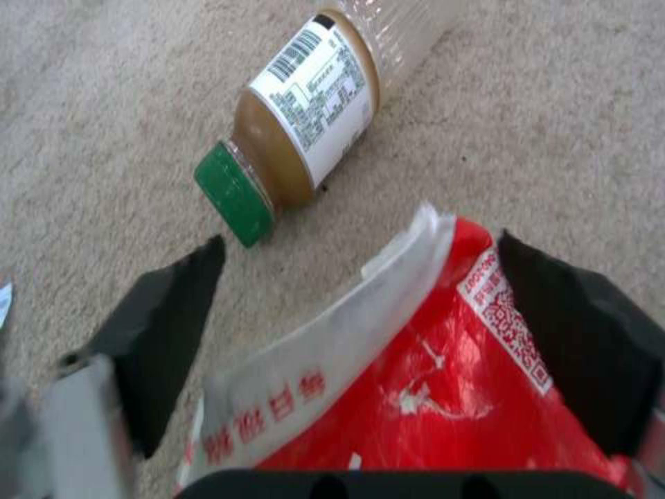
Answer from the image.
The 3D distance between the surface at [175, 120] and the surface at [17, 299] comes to 13.3cm.
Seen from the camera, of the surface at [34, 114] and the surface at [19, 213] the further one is the surface at [34, 114].
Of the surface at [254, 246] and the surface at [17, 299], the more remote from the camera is the surface at [17, 299].
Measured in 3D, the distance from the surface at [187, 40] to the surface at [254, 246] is 19.2cm.
